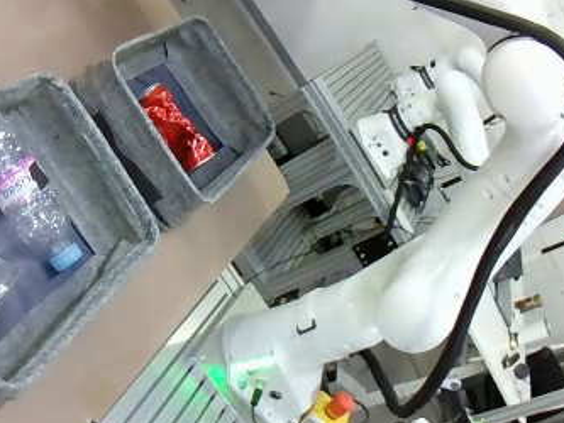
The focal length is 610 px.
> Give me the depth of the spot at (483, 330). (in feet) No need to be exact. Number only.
7
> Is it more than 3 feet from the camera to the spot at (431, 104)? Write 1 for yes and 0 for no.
1
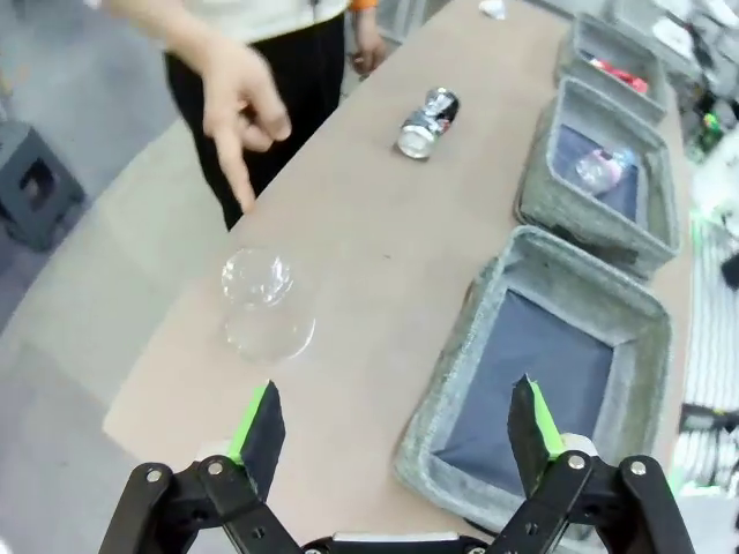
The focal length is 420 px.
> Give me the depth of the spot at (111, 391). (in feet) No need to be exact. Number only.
4
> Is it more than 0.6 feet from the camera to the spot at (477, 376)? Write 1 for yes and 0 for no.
1
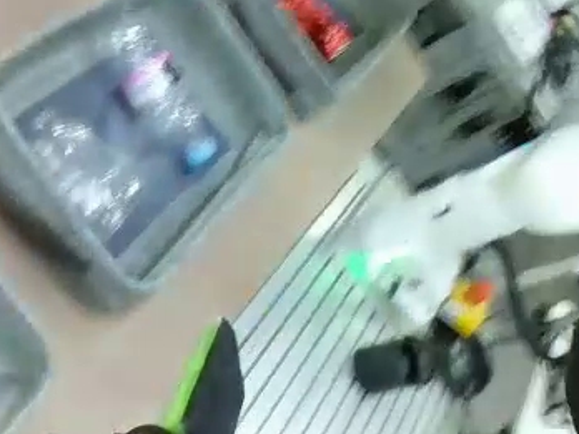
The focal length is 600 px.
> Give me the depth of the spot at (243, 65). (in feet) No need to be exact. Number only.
2
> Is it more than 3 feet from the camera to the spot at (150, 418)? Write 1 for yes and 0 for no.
0
